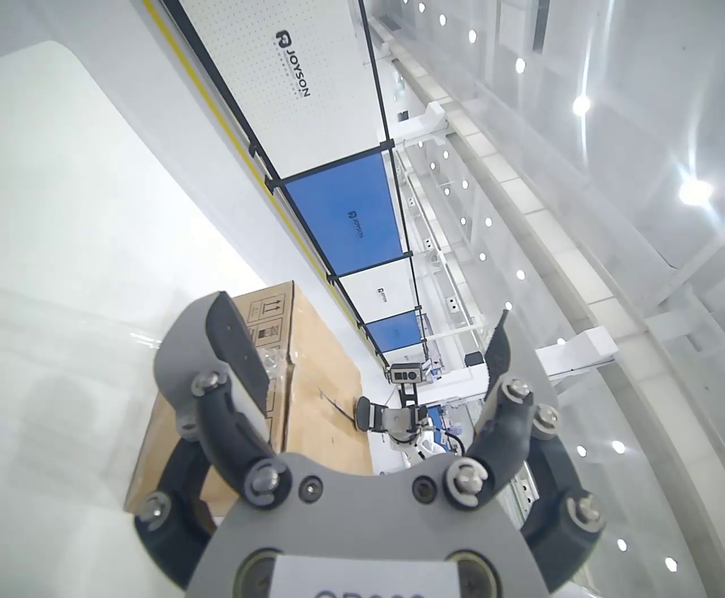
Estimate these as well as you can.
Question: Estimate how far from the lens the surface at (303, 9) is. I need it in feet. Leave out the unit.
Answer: 5.0

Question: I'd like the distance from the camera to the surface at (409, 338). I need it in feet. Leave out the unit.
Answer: 17.9

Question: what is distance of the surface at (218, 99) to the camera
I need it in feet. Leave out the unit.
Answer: 6.3

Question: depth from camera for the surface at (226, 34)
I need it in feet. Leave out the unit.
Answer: 5.2

